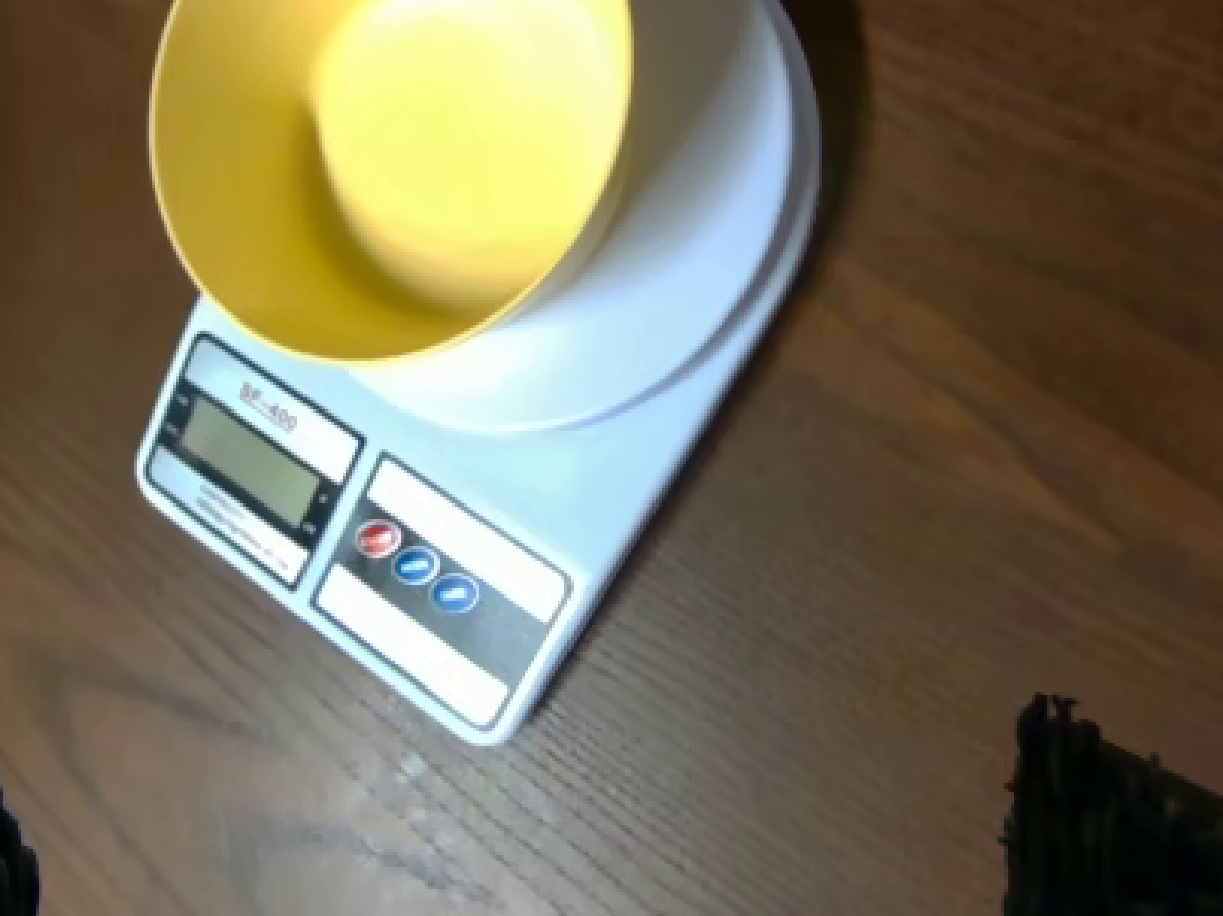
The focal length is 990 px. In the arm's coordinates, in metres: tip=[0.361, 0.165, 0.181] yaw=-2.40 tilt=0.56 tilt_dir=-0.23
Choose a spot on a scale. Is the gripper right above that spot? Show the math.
Scale: at (423, 492)
Going straight down, the gripper lands at: (716, 631)
Error right in the image ≈ -0.078 m
Error up in the image ≈ 0.038 m
Image right, in the arm's axes = (cos(yaw), sin(yaw)) = (cos(-2.40), sin(-2.40)) = (-0.737, -0.675)
Image up, in the arm's axes = (-sin(yaw), cos(yaw)) = (0.675, -0.737)
Move = error right × image right + error up × image up = -0.078 × (-0.737, -0.675) + 0.038 × (0.675, -0.737) = (0.083, 0.025) m
New position = tip + move = (0.361, 0.165) + (0.083, 0.025) = (0.444, 0.190) m
Length of the move = √(0.083² + 0.025²) = 0.087 m
Lined up (within 0.02 m)? 0.087 ≥ 0.02, so no
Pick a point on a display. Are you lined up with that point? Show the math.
Display: at (223, 441)
Going straight down, the gripper lands at: (716, 631)
Error right in the image ≈ -0.147 m
Error up in the image ≈ 0.054 m
Image right, in the arm's axes = (cos(yaw), sin(yaw)) = (cos(-2.40), sin(-2.40)) = (-0.737, -0.675)
Image up, in the arm's axes = (-sin(yaw), cos(yaw)) = (0.675, -0.737)
Move = error right × image right + error up × image up = -0.147 × (-0.737, -0.675) + 0.054 × (0.675, -0.737) = (0.145, 0.059) m
New position = tip + move = (0.361, 0.165) + (0.145, 0.059) = (0.506, 0.224) m
Length of the move = √(0.145² + 0.059²) = 0.157 m
Lined up (within 0.02 m)? 0.157 ≥ 0.02, so no
